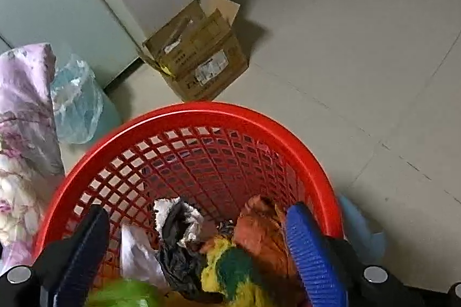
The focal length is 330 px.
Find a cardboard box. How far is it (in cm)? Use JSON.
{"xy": [196, 52], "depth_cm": 102.1}
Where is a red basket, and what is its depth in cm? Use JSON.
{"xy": [214, 154], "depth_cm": 25.2}
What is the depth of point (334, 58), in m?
1.03
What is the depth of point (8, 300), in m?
0.06
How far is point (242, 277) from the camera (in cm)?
18.2
